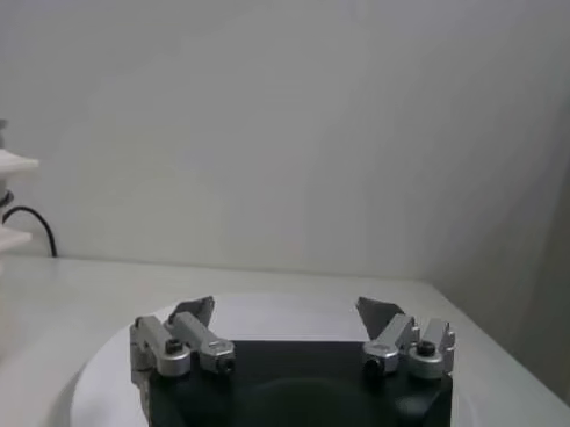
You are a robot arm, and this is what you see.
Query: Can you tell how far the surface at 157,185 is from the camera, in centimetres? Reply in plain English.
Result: The surface at 157,185 appears at a camera distance of 60.3 cm.
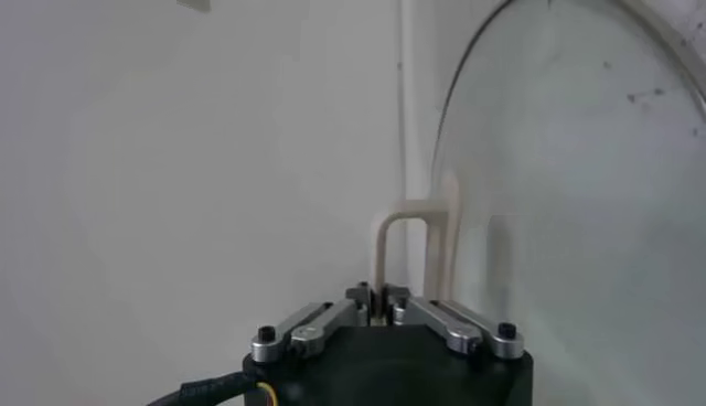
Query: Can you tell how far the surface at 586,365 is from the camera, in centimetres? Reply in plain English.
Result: The surface at 586,365 appears at a camera distance of 15.0 cm.
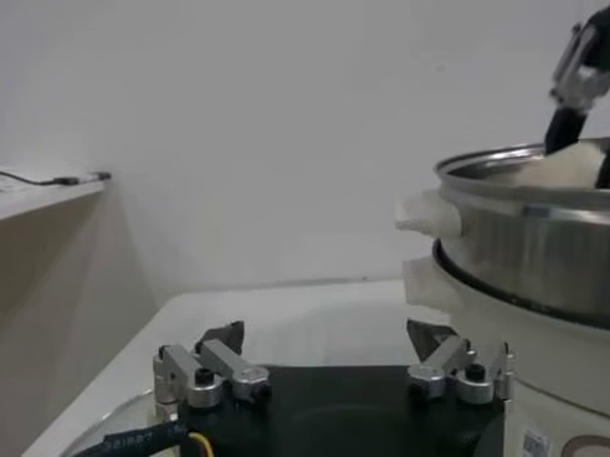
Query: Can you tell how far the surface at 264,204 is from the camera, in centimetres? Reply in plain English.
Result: The surface at 264,204 appears at a camera distance of 67.4 cm.
